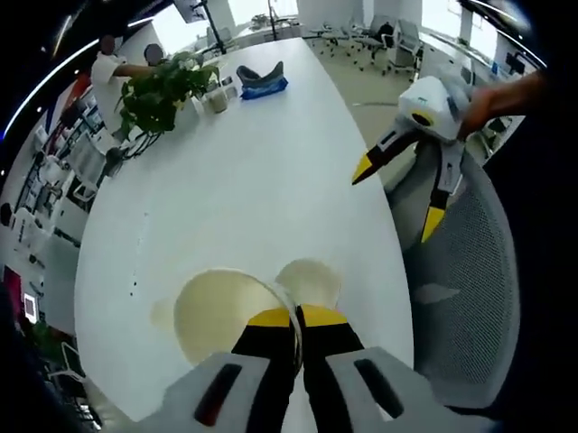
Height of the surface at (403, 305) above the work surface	0.0 centimeters
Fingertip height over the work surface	18.6 centimeters
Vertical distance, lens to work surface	31.8 centimeters
